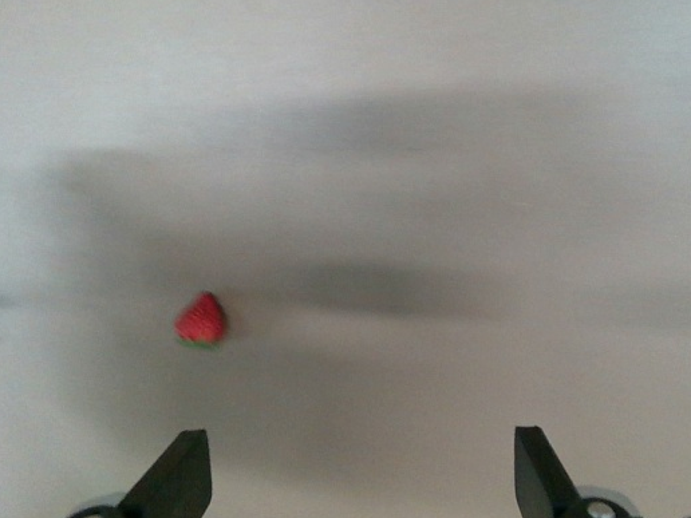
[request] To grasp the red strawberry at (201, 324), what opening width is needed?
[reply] About 3.3 cm across.
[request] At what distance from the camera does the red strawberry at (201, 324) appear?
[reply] 36.8 cm, roughly.
